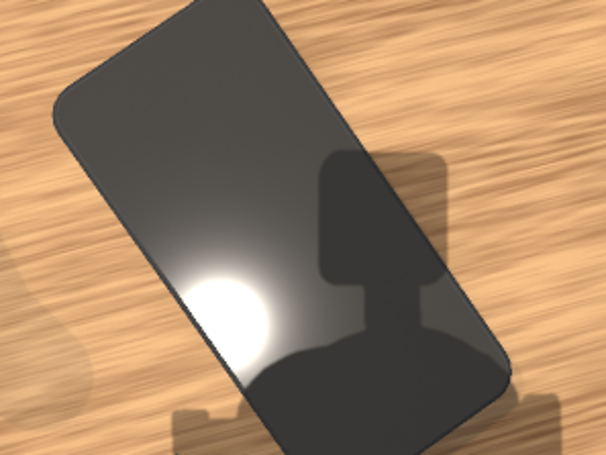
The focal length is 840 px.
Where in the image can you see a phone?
[282, 243]

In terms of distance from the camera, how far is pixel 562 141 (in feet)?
0.869

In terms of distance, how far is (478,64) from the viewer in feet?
0.873

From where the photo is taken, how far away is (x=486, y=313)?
0.856ft

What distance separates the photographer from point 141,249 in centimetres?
25.3

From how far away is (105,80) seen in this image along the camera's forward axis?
0.255m

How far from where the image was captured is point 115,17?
265 mm

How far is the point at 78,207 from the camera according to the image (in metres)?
0.261
